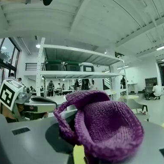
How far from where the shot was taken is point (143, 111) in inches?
39.36

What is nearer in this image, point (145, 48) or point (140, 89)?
point (145, 48)

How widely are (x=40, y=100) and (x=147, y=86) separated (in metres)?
5.434

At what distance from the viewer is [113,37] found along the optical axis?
1.938 m

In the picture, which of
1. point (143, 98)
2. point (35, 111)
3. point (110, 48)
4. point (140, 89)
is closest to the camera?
point (35, 111)

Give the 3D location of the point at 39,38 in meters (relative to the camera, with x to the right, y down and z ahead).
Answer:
(-3.322, -3.239, 4.002)

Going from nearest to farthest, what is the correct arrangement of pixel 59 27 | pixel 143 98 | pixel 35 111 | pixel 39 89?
pixel 35 111, pixel 39 89, pixel 59 27, pixel 143 98

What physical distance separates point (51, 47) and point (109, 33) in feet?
6.608

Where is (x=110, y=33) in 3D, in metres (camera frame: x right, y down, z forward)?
(0.924, -1.670, 1.744)

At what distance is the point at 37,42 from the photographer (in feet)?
15.041

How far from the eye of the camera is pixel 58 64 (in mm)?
1065

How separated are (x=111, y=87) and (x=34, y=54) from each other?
7.921m

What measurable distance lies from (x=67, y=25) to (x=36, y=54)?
6.515m

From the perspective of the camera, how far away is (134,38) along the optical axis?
1522 millimetres

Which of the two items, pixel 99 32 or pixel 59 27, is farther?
pixel 99 32

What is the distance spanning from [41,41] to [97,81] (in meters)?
4.014

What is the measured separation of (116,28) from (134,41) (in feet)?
3.998

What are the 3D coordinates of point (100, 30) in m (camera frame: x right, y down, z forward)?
(0.538, -1.651, 1.643)

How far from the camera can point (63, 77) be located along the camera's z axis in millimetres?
1506

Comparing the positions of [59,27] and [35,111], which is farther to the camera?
[59,27]

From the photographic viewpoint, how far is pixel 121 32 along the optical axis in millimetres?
1596

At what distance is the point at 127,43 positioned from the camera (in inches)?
85.52

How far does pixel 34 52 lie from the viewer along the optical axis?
5.928 m
